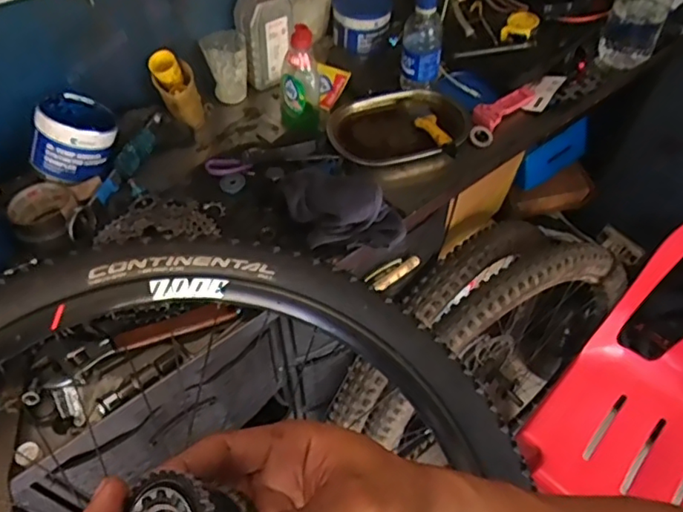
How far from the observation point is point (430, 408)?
2.075ft

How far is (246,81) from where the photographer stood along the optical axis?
91.5 cm

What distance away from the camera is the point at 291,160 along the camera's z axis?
0.86m

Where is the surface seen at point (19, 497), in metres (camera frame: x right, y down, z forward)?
(-0.361, 0.271, 0.629)

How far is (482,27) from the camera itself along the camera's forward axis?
1.00m

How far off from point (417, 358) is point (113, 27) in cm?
61.4

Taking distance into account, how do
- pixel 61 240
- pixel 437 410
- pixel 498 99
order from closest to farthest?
pixel 437 410
pixel 61 240
pixel 498 99

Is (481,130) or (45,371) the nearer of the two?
(45,371)

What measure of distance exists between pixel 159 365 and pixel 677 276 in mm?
1053

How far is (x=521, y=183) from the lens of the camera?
4.147 feet

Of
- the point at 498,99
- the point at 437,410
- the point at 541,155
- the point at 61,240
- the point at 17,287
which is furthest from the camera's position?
the point at 541,155

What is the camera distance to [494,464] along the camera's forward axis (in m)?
0.61

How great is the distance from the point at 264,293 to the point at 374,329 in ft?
0.43

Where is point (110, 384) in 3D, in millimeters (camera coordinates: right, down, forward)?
(-256, 143, 623)

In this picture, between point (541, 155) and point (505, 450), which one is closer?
point (505, 450)

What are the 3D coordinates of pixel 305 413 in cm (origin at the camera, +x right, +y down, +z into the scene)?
(-6.9, 30.0, 106.9)

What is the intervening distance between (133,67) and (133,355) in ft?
1.44

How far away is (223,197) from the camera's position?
2.645ft

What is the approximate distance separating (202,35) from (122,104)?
163 millimetres

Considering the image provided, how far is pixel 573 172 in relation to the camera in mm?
1287

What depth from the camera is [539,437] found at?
1033 millimetres

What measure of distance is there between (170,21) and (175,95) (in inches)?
4.44

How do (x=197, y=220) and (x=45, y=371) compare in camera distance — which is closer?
(x=45, y=371)
